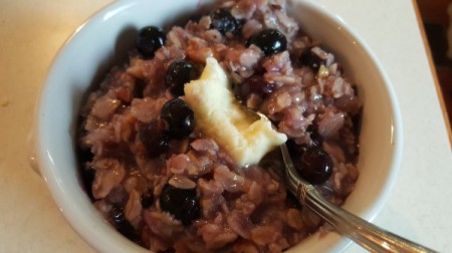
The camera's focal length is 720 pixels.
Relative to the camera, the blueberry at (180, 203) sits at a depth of 207 mm.
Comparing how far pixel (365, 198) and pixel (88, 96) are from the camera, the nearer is pixel (365, 198).
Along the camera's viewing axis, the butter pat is 226 mm out.
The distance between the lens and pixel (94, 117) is 235 mm.
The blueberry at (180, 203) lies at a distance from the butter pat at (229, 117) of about 34 mm.
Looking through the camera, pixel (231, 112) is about 228 mm away.
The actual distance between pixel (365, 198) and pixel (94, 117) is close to 90 mm.
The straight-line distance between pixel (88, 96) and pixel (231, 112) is 51 mm.
